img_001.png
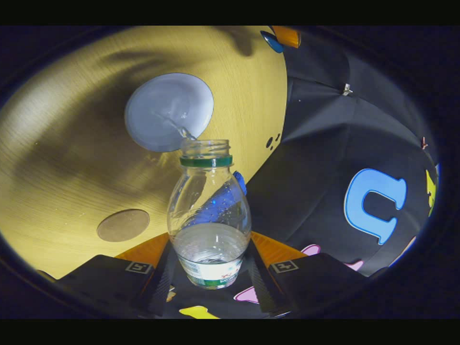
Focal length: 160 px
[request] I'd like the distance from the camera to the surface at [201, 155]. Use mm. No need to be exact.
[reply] 91
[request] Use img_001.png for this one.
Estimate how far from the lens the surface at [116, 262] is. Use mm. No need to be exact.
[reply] 58
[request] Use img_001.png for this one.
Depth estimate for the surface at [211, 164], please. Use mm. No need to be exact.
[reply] 92
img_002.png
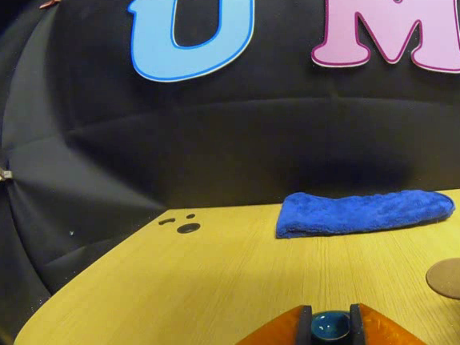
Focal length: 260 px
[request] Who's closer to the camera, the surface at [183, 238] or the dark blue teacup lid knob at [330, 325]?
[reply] dark blue teacup lid knob at [330, 325]
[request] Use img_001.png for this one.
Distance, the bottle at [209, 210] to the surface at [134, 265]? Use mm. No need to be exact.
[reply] 60
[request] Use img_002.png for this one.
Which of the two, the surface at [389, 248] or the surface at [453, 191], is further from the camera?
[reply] surface at [453, 191]
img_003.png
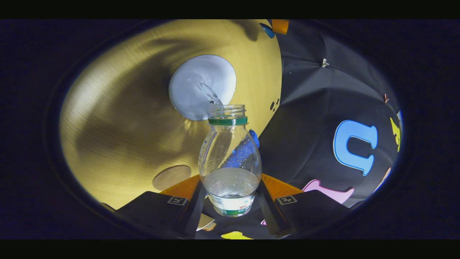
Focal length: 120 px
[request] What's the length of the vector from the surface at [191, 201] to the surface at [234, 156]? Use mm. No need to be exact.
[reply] 56
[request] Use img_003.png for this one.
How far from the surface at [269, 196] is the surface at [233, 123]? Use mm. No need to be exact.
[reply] 76
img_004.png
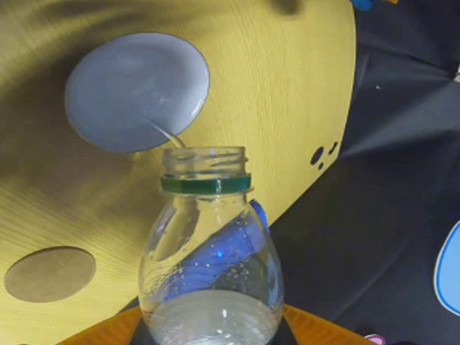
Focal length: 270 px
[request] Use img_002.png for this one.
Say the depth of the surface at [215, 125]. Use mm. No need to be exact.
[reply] 549
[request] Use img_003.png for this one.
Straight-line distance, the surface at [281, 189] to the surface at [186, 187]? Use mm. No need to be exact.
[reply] 91
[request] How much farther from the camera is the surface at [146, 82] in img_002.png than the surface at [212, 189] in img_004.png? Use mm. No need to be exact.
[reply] 452
